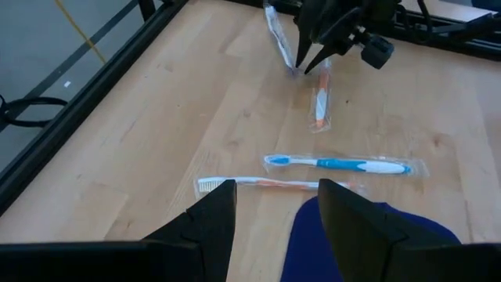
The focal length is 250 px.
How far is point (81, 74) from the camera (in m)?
1.526
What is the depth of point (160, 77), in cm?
38.0
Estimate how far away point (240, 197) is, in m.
0.288
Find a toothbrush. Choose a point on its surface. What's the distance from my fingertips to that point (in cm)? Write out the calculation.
Where the fingertips would meet: at (276, 187), depth ~ 11.0 cm
Toothbrush: at (376, 167), depth ~ 31.1 cm
Forward = object depth - fingertip depth = 31.1 - 11.0 = 20.1 cm
Right of the fingertips ~ 14.3 cm
Down from the fingertips ~ 1.0 cm
Straight-line distance = sqrt(forward**2 + right**2 + down**2) = sqrt(20.1**2 + 14.3**2 + 1.0**2) = 24.7 cm
